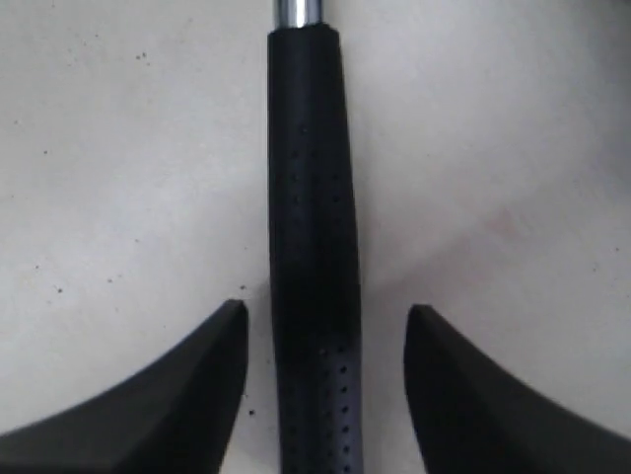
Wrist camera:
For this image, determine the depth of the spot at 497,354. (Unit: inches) I'd say 5.1 in.
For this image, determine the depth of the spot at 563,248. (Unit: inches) I'd say 4.9 in.
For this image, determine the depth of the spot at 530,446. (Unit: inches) I'd say 2.4 in.
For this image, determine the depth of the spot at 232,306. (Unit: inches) I'd say 4.4 in.
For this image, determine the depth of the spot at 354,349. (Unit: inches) I'd say 4.9 in.
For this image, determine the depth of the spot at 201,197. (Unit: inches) I'd say 5.2 in.
